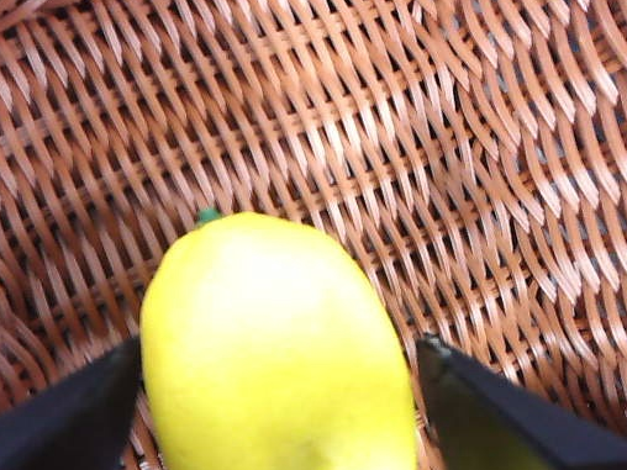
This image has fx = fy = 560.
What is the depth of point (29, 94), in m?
0.153
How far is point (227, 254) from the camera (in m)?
0.108
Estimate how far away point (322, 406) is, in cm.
10.3
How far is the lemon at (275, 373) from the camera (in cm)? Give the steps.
Physical size ≈ 5.3 cm
Opposite edges: (143, 373), (409, 373)
Size in pixels = 409 - 143 = 266 px
Distance = focal length · physical size / size in pixels = 560 · 5.3 / 266 = 11.2 cm
